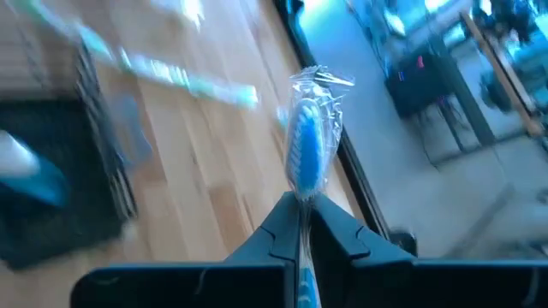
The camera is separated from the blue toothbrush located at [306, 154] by 9 cm.
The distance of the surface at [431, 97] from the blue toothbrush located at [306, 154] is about 297 cm.
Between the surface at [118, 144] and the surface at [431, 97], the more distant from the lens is the surface at [431, 97].
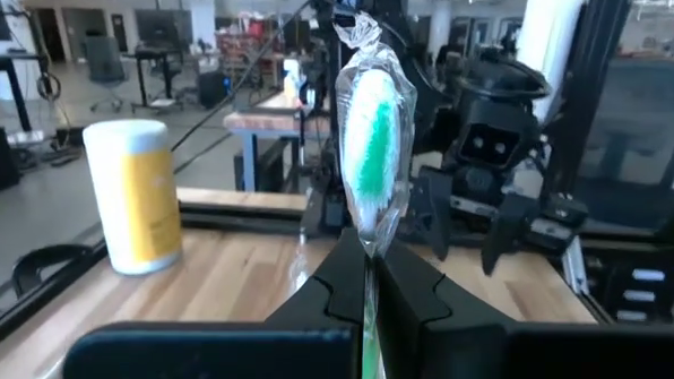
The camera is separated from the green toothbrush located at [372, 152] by 10 cm.
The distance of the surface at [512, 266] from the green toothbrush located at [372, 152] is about 62 cm.
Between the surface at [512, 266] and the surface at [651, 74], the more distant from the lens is the surface at [651, 74].
